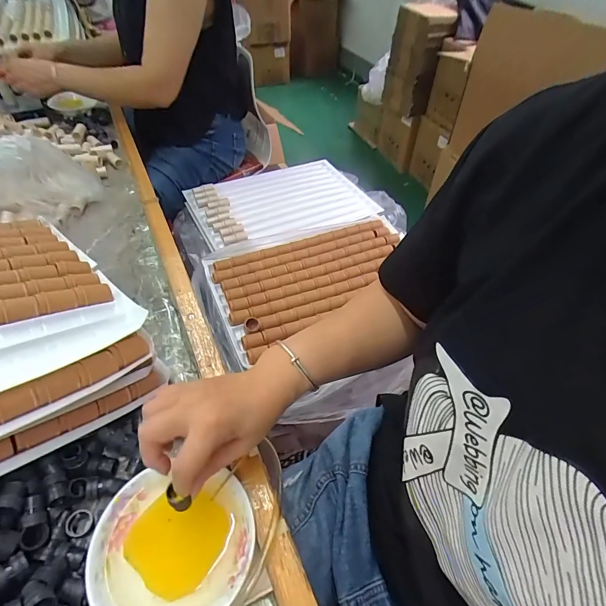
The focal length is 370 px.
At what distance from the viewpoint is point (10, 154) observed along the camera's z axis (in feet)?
1.742

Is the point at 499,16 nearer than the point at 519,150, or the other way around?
the point at 519,150

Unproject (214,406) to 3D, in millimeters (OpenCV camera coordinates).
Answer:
(-71, 84, 294)

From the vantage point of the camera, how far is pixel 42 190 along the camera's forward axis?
0.606m

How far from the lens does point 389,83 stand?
2.165m

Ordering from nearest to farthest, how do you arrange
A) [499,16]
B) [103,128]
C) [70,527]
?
[70,527] < [103,128] < [499,16]

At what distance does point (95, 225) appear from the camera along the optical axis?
66.3 centimetres

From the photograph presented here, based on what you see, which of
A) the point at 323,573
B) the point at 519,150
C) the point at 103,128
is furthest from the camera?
the point at 103,128

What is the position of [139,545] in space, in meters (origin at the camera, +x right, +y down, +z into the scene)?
(-0.139, 0.206, 0.310)

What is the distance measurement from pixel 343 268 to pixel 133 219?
41.5cm

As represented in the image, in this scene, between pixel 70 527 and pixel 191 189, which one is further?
pixel 191 189

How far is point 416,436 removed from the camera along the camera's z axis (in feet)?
0.864

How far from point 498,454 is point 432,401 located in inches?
1.90

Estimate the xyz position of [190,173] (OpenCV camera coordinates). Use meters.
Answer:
(-0.317, -0.366, 1.031)

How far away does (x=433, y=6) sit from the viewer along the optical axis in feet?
6.143

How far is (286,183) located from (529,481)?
96.4 cm

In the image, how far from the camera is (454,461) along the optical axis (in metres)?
0.246

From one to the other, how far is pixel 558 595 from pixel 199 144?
3.654 ft

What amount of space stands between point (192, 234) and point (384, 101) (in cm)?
190.0

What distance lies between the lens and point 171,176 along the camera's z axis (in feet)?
3.306

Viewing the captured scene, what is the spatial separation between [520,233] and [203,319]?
0.385 metres

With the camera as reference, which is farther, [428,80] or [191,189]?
[428,80]

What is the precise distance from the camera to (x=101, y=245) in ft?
2.033
